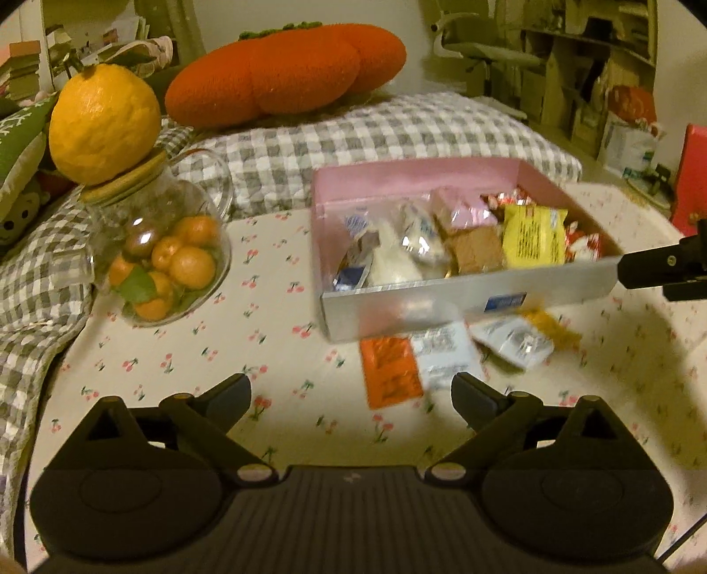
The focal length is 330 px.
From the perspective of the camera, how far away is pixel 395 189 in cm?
35.0

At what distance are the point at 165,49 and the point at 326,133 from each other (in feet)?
1.966

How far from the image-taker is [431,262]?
0.790ft

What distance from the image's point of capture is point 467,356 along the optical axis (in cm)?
19.6

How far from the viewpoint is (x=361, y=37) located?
0.329 m

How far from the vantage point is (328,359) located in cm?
21.6

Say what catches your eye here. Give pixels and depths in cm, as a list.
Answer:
- yellow pack (535, 236): 22.5 cm
- orange plush (287, 73): 29.4 cm
- yellow-ended packet (517, 338): 18.7 cm
- pink-lined box (411, 177): 34.2 cm
- orange packet (389, 371): 19.9 cm
- white packet (442, 353): 19.9 cm

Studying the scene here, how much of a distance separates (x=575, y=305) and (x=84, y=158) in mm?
384

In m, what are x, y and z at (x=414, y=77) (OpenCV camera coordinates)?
(0.423, -1.466, 1.783)

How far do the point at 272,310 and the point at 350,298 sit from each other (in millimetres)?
85

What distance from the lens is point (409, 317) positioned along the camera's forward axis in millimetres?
210

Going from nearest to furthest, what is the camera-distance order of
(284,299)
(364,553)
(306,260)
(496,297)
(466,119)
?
(364,553) < (496,297) < (284,299) < (306,260) < (466,119)

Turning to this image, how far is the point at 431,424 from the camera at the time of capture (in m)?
0.177

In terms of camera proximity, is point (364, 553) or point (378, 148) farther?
point (378, 148)

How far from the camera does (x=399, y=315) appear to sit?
0.682 feet

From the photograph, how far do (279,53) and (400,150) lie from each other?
7.35 inches

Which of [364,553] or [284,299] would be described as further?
[284,299]

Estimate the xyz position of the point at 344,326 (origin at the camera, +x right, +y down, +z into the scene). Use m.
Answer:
(-0.004, 0.017, 0.210)
